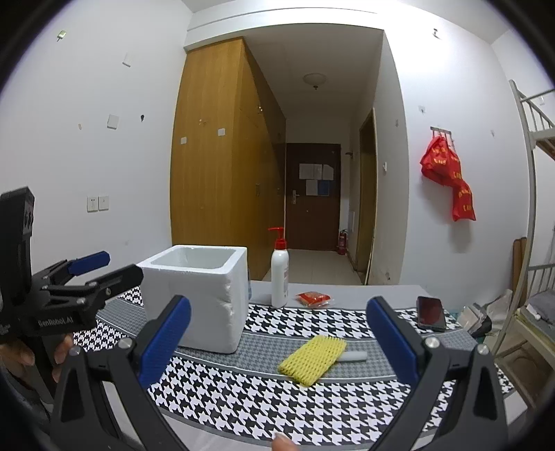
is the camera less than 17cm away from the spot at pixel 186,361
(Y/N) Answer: N
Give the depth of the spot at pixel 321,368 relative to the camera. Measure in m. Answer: approx. 0.274m
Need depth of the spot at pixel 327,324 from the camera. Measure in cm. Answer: approx. 42.9cm
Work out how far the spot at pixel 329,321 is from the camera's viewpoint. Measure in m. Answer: approx. 0.441m
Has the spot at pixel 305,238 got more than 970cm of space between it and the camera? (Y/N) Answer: N
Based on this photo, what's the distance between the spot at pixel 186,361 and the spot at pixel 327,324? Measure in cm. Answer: approx. 30.0cm
